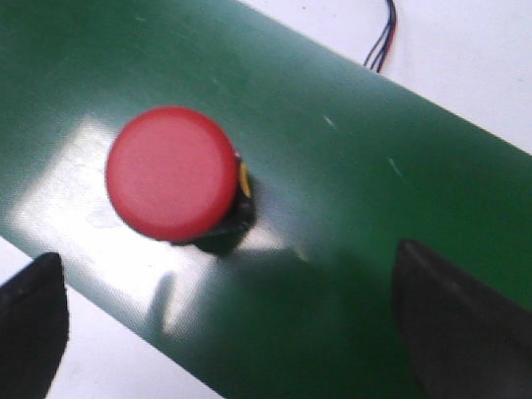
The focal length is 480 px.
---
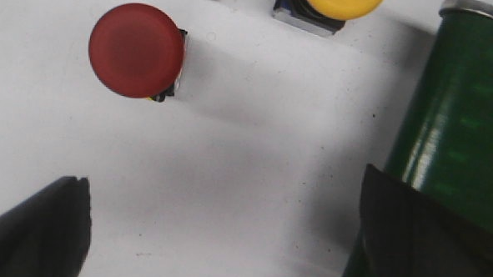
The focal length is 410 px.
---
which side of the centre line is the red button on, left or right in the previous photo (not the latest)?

Left

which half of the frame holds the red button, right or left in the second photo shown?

Left

